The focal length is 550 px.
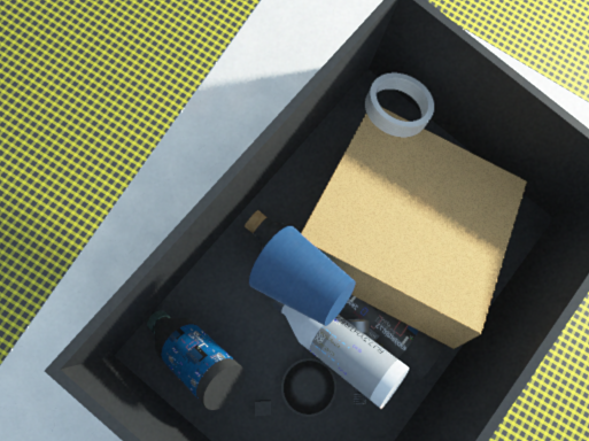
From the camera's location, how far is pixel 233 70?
0.870 metres

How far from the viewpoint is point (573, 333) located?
1.477 meters

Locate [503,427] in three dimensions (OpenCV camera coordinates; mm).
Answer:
(537, 532, 1422)

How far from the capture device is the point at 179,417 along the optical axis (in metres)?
0.753

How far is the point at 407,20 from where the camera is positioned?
0.711 meters

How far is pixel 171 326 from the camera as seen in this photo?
28.39 inches

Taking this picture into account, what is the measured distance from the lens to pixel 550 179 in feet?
2.558

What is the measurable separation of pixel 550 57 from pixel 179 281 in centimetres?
136.5

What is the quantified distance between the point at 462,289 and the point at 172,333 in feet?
1.198

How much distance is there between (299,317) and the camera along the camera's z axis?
680 mm

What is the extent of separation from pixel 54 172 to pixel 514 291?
118.1cm

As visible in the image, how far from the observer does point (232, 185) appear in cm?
63.8

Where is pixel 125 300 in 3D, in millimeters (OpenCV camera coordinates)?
(-179, 84, 596)

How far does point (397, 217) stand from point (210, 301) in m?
0.298

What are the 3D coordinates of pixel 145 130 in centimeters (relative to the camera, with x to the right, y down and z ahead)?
(-40.3, -24.4, 149.6)

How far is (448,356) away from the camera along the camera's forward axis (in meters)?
0.811
